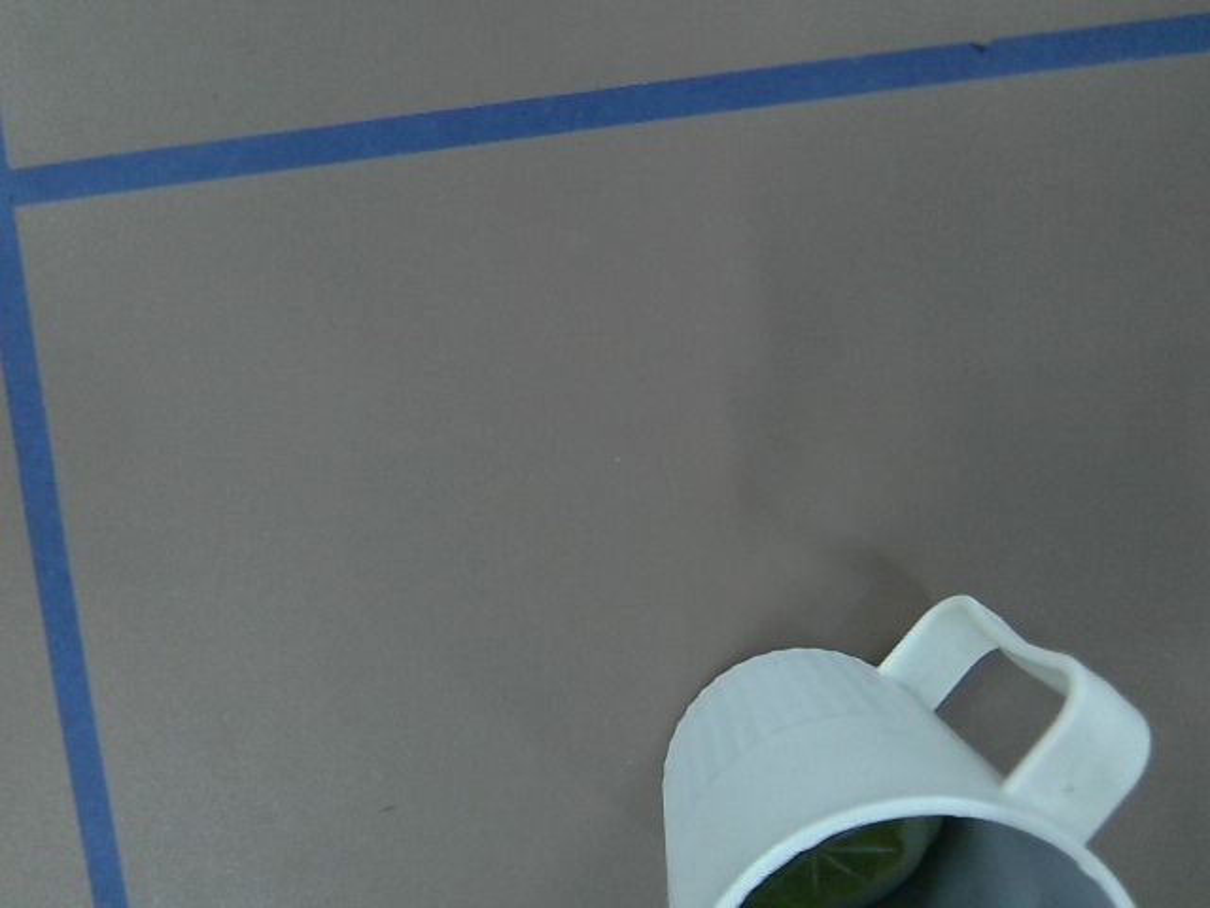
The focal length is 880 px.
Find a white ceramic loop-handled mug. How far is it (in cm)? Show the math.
Location: (804, 746)
Edges: (670, 751), (1148, 751)
Span in the image = 1148 - 670 = 478 px
True span ≈ 10.7 cm
Distance from the camera = focal length · true span / span in the image = 880 · 10.7 / 478 = 19.7 cm
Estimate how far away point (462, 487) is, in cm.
23.9
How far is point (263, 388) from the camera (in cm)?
23.8
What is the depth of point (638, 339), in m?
0.235
